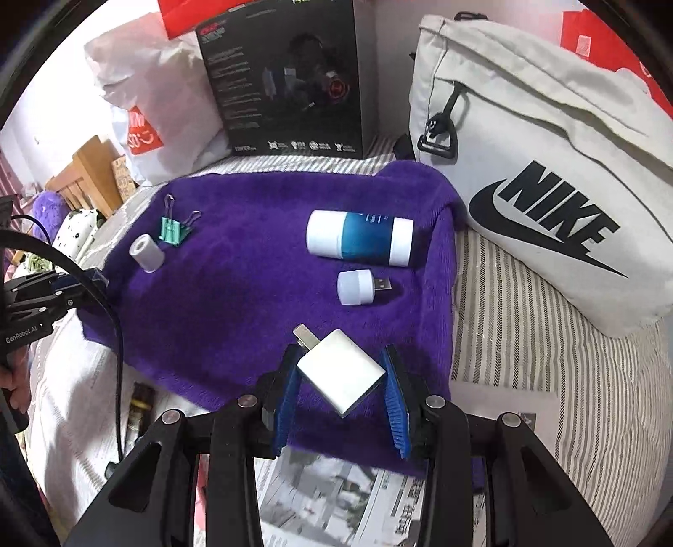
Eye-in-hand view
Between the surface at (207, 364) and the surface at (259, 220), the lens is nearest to the surface at (207, 364).
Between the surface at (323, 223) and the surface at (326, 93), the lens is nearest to the surface at (323, 223).
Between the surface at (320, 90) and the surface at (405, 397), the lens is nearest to the surface at (405, 397).
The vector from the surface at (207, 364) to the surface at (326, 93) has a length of 29.4 cm.
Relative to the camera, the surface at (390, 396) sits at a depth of 9.3 cm.
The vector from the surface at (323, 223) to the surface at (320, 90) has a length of 18.4 cm.
